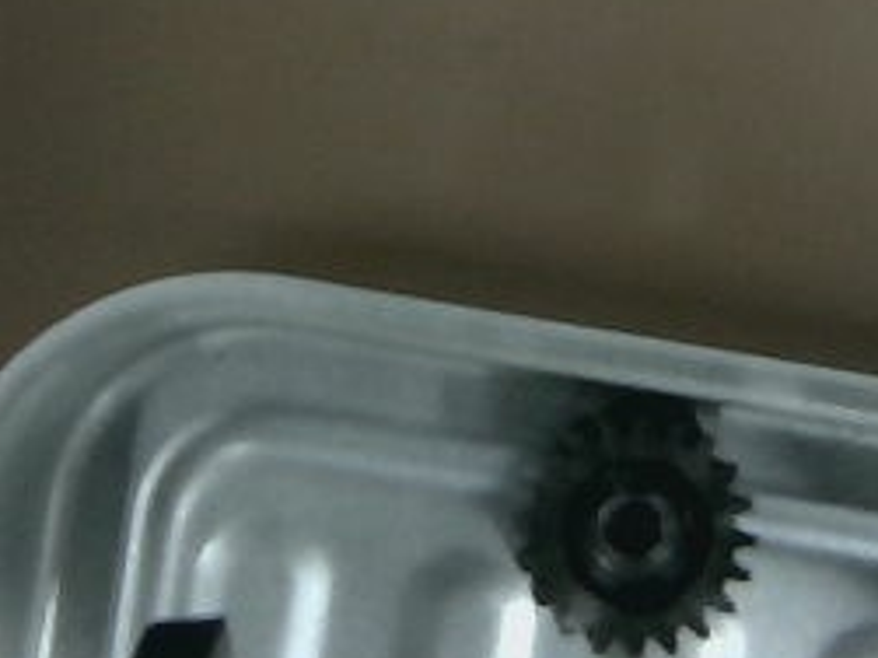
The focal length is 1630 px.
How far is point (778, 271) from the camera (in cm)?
15.5
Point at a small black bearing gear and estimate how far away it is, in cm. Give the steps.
Pixel: (627, 554)
Edges: (565, 432), (704, 634)
Apparent size = √((704 − 565)² + (634 − 432)²) = 245 px
Real size ≈ 2.2 cm
Depth = focal length × real size ÷ apparent size = 1630 × 2.2 ÷ 245 = 14.6 cm
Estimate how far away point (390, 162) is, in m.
0.155
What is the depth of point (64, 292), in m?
0.157
